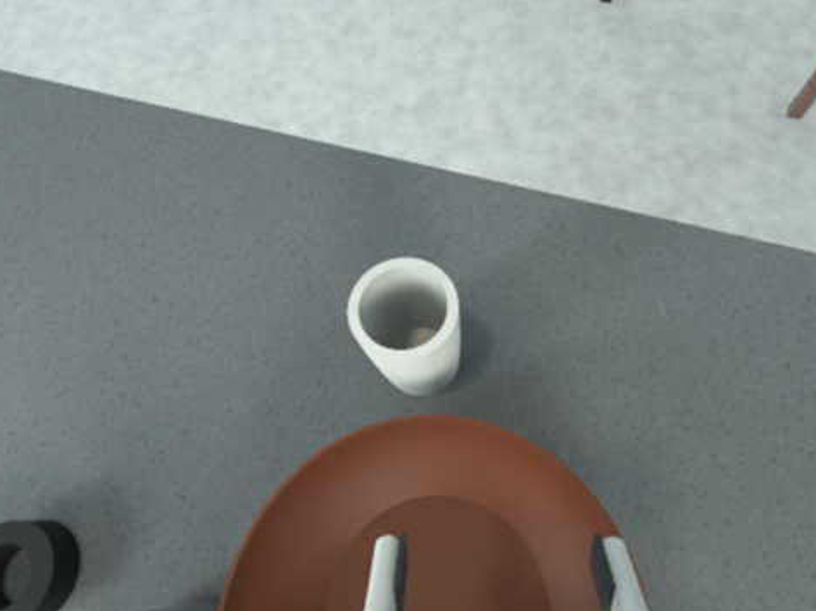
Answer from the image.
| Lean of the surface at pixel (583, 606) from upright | 48° |
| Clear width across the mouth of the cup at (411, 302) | 4.2 centimeters |
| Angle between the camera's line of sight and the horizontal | 66° |
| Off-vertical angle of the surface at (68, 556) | 0° |
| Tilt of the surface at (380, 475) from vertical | 46° |
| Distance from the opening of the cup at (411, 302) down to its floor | 7.7 centimeters |
